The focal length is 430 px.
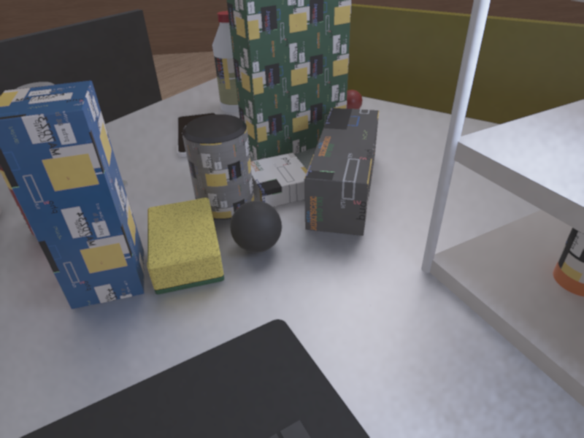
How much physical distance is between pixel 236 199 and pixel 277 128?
0.523 ft

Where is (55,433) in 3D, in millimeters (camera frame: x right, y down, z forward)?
(-169, 153, 308)

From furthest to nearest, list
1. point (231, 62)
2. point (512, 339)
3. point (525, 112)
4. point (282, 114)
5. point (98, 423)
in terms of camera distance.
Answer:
1. point (525, 112)
2. point (231, 62)
3. point (282, 114)
4. point (512, 339)
5. point (98, 423)

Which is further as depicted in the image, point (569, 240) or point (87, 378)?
point (569, 240)

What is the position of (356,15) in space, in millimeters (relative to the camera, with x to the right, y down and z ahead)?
(140, -442, 935)

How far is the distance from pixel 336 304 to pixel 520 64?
66.0 centimetres

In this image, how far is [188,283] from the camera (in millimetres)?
435

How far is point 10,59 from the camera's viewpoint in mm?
891

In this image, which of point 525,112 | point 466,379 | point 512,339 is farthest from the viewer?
point 525,112

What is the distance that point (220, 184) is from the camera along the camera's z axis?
0.497 metres

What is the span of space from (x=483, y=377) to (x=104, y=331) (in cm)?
33.3

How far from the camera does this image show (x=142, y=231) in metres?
0.517

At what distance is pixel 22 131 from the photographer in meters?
0.315

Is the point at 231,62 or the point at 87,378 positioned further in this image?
the point at 231,62

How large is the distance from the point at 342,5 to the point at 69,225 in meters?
0.444

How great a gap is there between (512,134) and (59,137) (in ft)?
1.196

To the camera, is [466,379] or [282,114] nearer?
[466,379]

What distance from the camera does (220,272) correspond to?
0.436 m

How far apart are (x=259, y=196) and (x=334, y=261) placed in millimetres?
143

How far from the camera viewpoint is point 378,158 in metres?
0.646

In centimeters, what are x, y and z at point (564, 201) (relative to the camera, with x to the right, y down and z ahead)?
(18.3, -1.2, 28.8)

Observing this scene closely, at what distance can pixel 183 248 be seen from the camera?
43.0 cm

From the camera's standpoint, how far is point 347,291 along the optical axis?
1.401 feet
